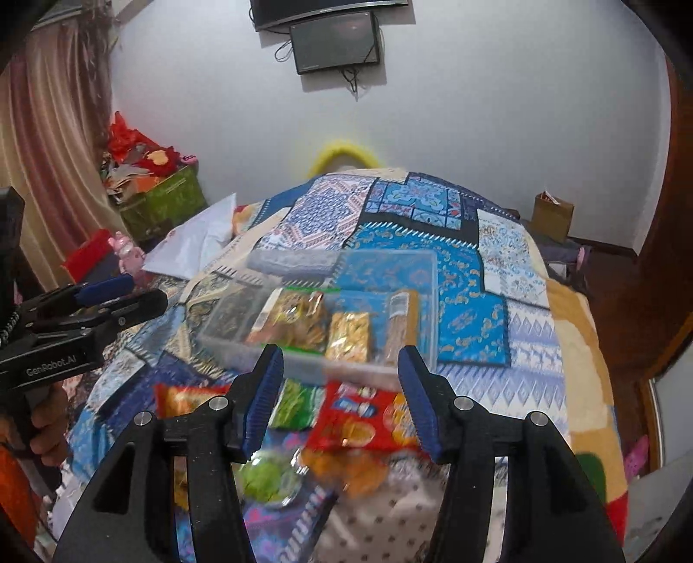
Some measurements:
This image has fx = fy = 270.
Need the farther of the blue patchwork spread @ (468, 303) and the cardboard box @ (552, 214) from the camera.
The cardboard box, it's more distant.

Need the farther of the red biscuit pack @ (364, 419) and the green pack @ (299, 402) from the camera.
The green pack, it's more distant.

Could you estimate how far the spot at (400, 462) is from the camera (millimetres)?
Roughly 200 millimetres from the viewpoint.

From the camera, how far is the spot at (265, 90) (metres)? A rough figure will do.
Somewhere near 1.09 metres.

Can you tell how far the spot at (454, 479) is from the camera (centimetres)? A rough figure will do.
It's about 5 centimetres away.

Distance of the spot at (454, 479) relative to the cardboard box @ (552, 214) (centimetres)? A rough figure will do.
Straight line: 133 centimetres.

